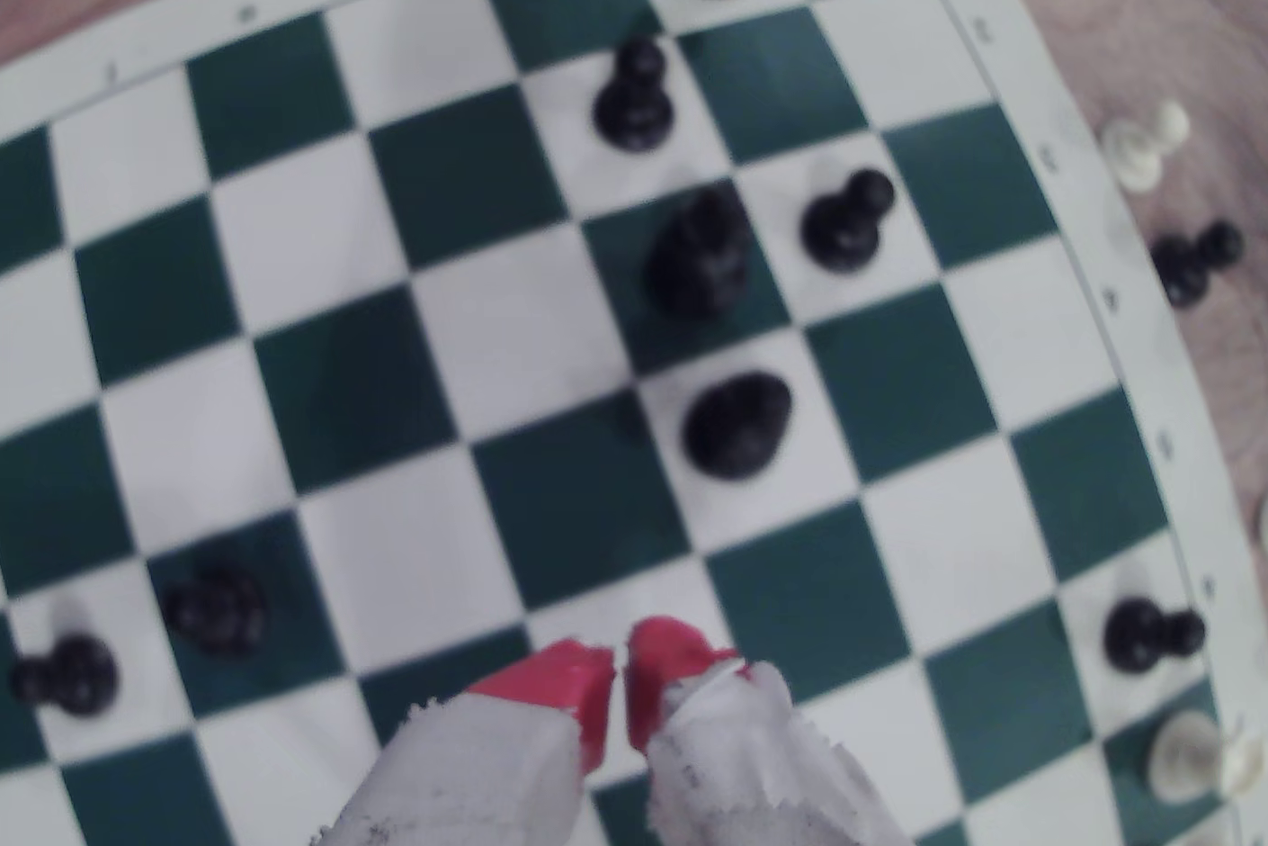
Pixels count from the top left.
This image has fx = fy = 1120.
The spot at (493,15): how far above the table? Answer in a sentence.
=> It's 0.0 centimetres up.
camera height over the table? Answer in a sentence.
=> It's 22.4 centimetres up.
